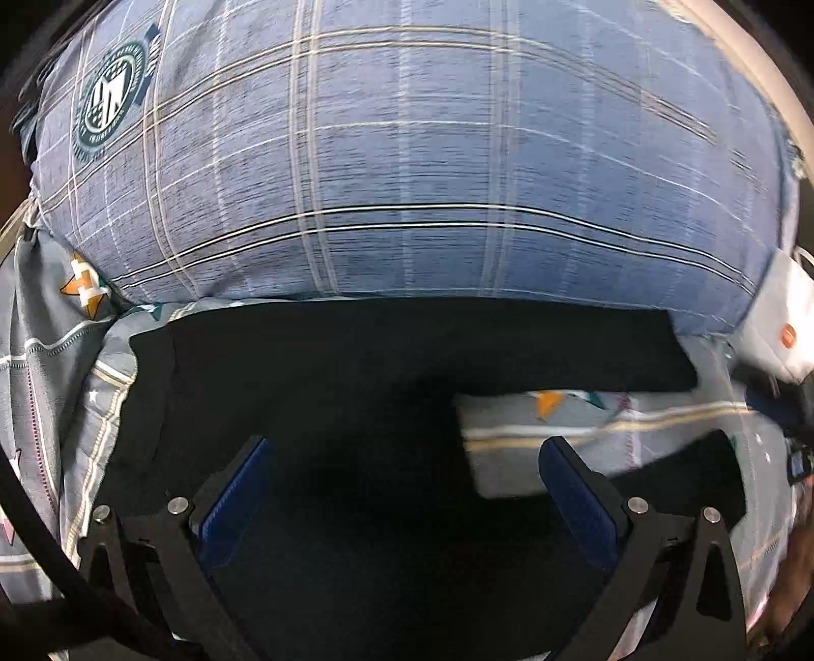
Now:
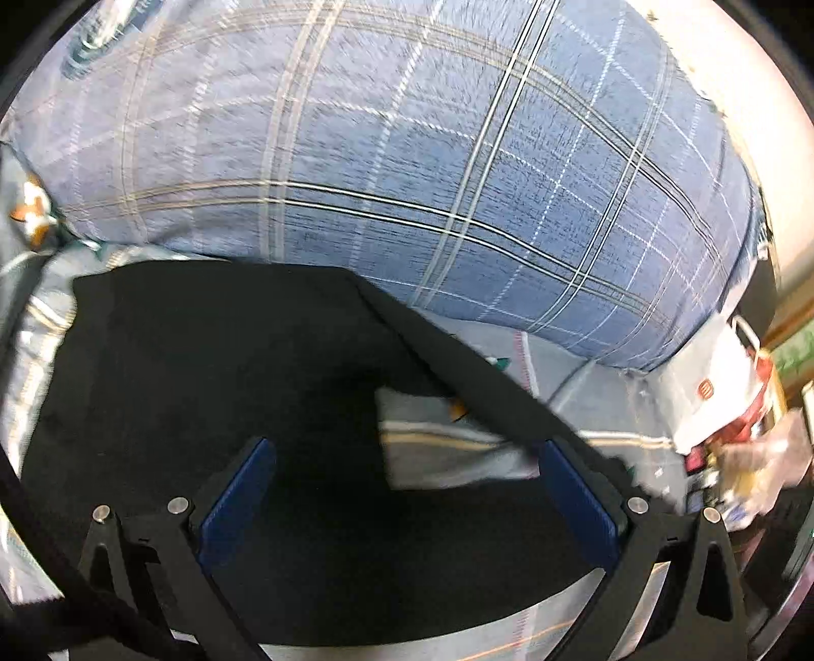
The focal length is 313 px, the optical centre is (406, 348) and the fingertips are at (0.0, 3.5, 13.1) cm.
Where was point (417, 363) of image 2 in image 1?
[493, 364]
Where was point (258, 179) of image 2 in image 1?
[293, 213]
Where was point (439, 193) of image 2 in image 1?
[473, 187]
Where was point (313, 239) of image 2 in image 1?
[363, 261]
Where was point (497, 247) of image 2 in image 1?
[547, 229]
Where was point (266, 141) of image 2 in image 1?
[290, 176]
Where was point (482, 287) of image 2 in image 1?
[544, 276]
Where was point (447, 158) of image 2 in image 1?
[470, 150]
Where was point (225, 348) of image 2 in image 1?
[291, 380]
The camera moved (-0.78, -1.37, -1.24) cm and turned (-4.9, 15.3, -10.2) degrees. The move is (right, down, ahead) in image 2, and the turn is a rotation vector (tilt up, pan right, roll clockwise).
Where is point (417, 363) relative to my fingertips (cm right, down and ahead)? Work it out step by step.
In image 1: (493, 364)
Lens distortion: too large to triangulate
Depth by eye ≈ 26.5 cm
Right of the camera = (x − centre x) × depth / focal length = (417 − 406) × 26.5 / 313 = 0.9 cm
Down from the camera = (y − centre y) × depth / focal length = (363 − 348) × 26.5 / 313 = 1.3 cm
Offset = (right, down, depth) − fingertips = (0.9, 1.3, 26.5) − (0.0, 3.5, 13.1) = (0.9, -2.2, 13.4) cm
Would the fingertips close on that exact spot? no
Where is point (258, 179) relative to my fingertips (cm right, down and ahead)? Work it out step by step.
In image 1: (293, 213)
Lens distortion: too large to triangulate
Depth by eye ≈ 19.1 cm
Right of the camera ≈ -11.1 cm
Down from the camera ≈ -12.7 cm
Offset = (right, down, depth) − fingertips = (-11.1, -12.7, 19.1) − (0.0, 3.5, 13.1) = (-11.1, -16.2, 6.0) cm
Would the fingertips close on that exact spot? no
